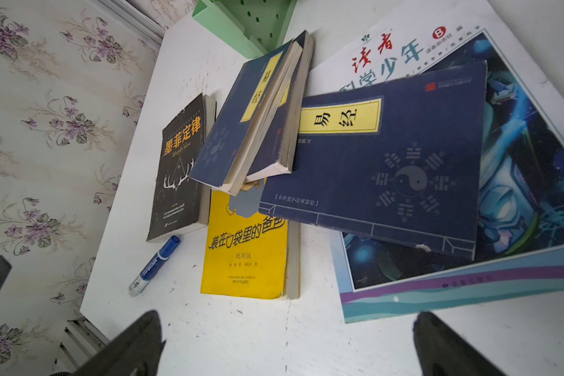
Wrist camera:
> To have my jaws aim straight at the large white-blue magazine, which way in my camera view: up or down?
Up
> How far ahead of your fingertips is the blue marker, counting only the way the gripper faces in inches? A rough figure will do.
10 in
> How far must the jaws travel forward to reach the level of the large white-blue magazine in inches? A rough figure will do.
3 in
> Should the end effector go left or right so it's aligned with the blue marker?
Left
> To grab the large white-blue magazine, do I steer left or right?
Right
